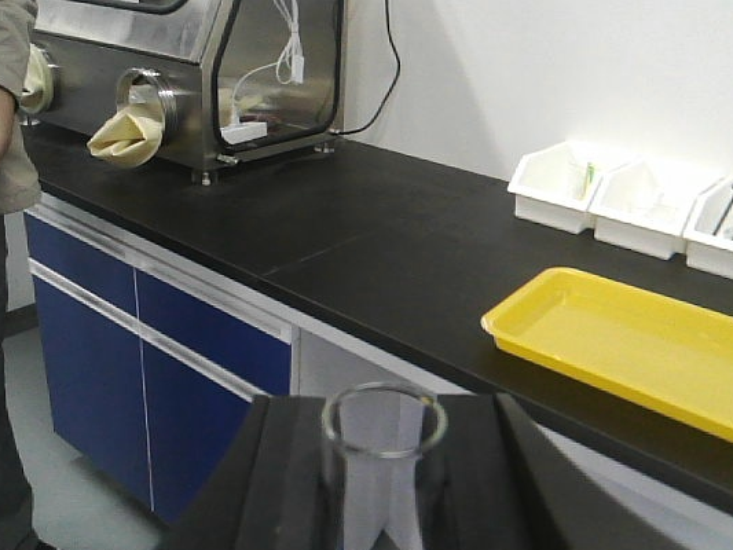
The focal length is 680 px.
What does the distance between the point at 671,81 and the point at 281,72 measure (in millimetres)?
783

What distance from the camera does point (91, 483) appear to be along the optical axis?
165.9 cm

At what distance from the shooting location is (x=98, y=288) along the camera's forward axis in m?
1.330

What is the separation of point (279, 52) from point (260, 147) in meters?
0.211

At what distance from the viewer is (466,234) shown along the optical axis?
3.918ft

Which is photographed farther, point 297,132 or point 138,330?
point 297,132

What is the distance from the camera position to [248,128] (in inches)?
55.71

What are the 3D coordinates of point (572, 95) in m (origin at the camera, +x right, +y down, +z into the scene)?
(0.417, -0.364, 1.367)

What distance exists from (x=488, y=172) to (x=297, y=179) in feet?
1.441

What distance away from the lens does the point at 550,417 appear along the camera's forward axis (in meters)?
0.727

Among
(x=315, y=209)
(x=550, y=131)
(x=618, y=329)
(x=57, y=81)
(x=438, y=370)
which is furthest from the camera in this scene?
(x=57, y=81)

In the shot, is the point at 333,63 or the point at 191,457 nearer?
the point at 191,457

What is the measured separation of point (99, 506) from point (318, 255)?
0.937 metres

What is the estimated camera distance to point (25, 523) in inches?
53.92

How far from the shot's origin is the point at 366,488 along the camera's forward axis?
0.097 m

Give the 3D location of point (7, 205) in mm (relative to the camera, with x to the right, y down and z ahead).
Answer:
(-542, -106, 1040)

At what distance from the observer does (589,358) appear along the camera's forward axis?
83.0cm

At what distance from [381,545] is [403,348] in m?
0.740

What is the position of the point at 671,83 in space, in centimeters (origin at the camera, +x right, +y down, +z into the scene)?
(56.3, -35.5, 124.8)

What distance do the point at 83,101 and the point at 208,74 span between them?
1.317 feet

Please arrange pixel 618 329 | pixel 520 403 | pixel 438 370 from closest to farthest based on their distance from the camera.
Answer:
pixel 520 403 → pixel 438 370 → pixel 618 329

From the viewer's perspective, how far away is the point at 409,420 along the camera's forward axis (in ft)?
0.358
